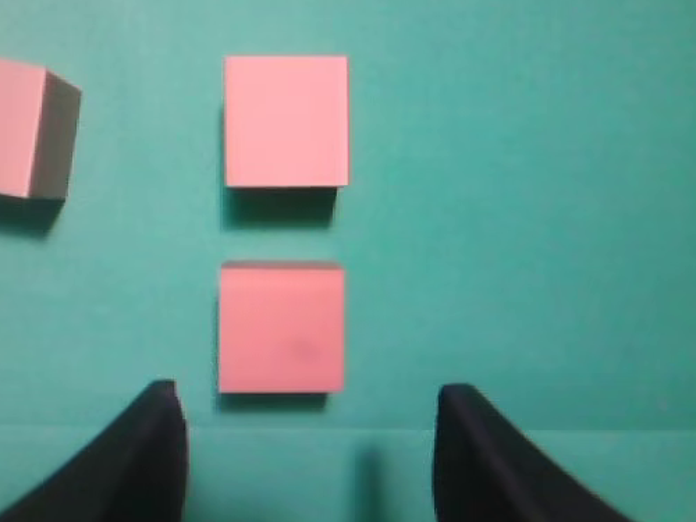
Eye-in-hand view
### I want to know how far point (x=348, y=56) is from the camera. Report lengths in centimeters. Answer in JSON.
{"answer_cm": 19.0}

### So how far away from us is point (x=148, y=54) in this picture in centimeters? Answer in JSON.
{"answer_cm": 18.4}

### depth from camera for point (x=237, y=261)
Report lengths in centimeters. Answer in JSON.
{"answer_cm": 18.9}

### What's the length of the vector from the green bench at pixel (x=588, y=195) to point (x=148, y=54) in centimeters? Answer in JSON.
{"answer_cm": 13.1}

